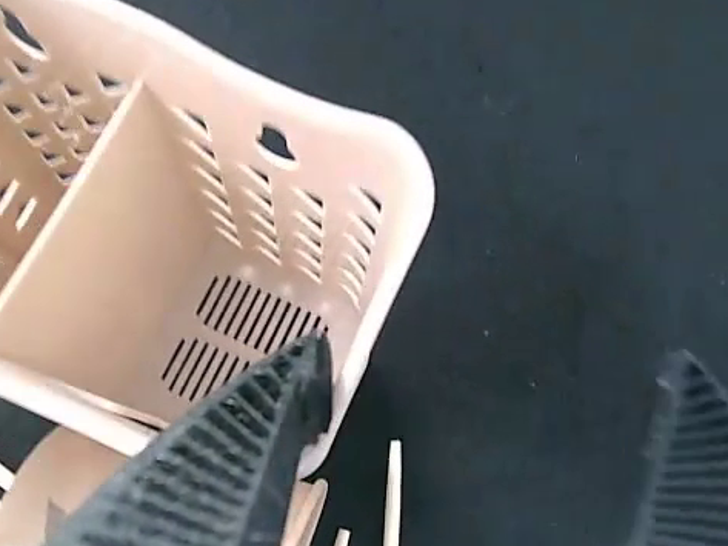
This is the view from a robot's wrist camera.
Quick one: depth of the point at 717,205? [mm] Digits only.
301
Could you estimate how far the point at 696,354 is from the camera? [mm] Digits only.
285
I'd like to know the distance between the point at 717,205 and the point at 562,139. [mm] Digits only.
72
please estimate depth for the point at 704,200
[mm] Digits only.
301
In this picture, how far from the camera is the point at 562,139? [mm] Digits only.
306
